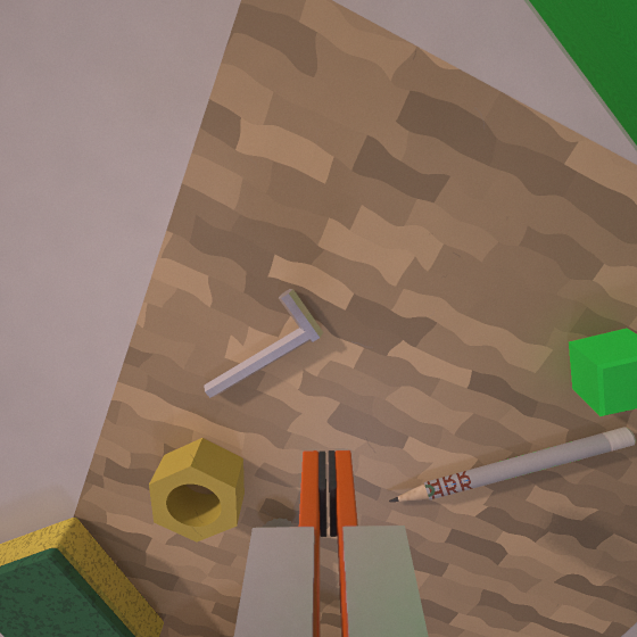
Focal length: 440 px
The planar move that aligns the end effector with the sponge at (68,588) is 124 millimeters left and 102 millimeters down.
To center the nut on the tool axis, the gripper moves 63 millimeters left and 66 millimeters down.
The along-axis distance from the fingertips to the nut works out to 50 millimeters.
